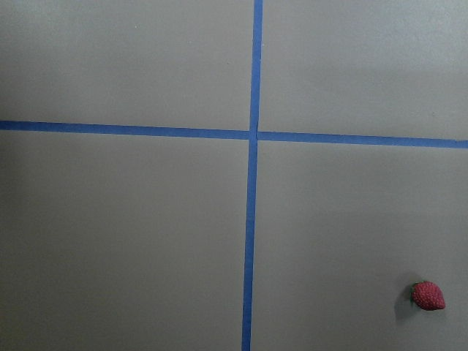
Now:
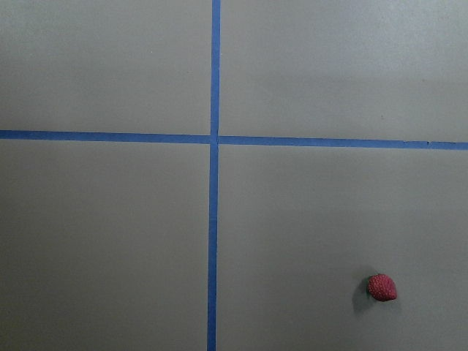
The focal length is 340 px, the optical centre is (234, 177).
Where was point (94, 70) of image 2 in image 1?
[131, 61]
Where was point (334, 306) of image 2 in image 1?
[375, 313]
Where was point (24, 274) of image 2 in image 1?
[57, 269]
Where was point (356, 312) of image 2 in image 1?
[398, 320]
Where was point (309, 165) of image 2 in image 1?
[353, 164]
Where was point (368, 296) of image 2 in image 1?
[411, 304]
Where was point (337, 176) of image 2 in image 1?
[383, 176]
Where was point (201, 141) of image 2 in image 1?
[240, 137]
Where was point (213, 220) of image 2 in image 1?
[251, 219]
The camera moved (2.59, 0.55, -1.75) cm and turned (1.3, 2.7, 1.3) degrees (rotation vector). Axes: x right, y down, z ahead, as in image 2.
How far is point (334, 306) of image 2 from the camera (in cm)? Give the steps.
Same point in image 1: (375, 313)
Lens distortion: small
Corrected for the turn = (375, 313) rotated by (-1.3, -2.7, -1.3) degrees = (361, 316)
Disparity in x = 361 − 334 = 27 px
Pixels from centre = 361 − 234 = 127 px
Depth = (focal length × move right − pixels from centre × move ahead) ÷ disparity = (340 × 2.59 − 127 × (-1.75)) ÷ 27 = (880.6 − (-222.25)) ÷ 27 = 1102.85 ÷ 27 = 40.8 cm
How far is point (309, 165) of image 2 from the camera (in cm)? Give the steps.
Same point in image 1: (353, 164)
Lens distortion: small
Corrected for the turn = (353, 164) rotated by (-1.3, -2.7, -1.3) degrees = (335, 169)
Disparity in x = 335 − 309 = 26 px
Pixels from centre = 335 − 234 = 101 px
Depth = (focal length × move right − pixels from centre × move ahead) ÷ disparity = (340 × 2.59 − 101 × (-1.75)) ÷ 26 = (880.6 − (-176.75)) ÷ 26 = 1057.35 ÷ 26 = 40.7 cm
